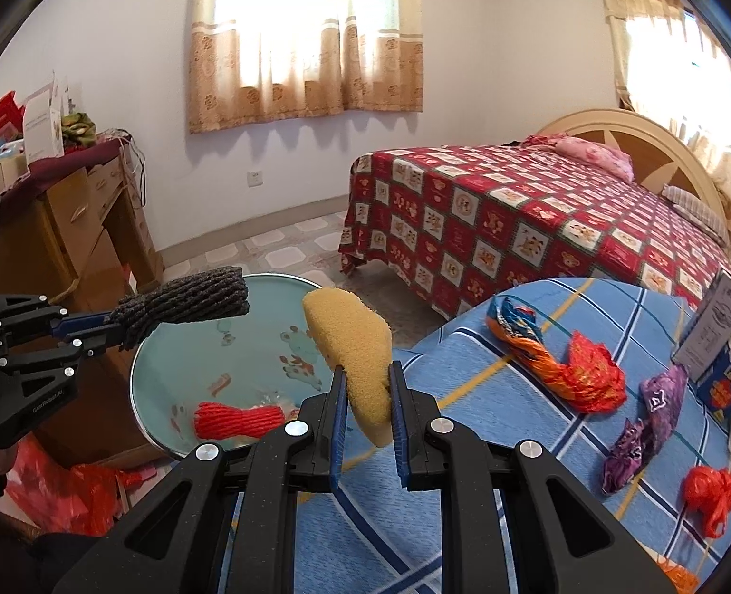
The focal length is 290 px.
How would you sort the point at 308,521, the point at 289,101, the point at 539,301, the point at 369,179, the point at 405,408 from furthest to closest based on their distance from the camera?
the point at 289,101, the point at 369,179, the point at 539,301, the point at 308,521, the point at 405,408

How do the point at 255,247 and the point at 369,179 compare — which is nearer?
the point at 369,179

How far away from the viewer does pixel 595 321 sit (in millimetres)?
237

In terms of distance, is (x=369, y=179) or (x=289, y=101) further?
(x=289, y=101)

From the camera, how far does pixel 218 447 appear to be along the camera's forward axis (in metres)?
0.063

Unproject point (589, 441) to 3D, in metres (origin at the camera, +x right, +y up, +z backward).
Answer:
(0.162, -0.104, -0.146)

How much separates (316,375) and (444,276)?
57.0 centimetres

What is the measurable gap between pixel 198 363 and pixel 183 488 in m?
0.308

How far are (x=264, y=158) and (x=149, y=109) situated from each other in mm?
755

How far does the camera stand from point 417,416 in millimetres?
82

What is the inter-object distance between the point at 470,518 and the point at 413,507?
103 millimetres

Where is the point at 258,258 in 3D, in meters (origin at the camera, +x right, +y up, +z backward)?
(-0.572, 0.208, -1.490)

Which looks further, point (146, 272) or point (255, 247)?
point (255, 247)

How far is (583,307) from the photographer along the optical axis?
253mm

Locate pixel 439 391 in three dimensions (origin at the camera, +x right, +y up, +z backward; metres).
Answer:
(0.050, -0.063, -0.184)

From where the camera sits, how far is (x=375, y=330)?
0.127 metres

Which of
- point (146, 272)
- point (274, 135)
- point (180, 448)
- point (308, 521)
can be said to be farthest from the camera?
point (274, 135)

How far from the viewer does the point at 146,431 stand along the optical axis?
153 millimetres

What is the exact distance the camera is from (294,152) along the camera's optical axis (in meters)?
1.563

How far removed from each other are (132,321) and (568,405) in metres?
0.331

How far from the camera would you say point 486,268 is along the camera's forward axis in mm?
692

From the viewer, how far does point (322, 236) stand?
1.660 meters

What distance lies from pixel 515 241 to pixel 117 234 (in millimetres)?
1424
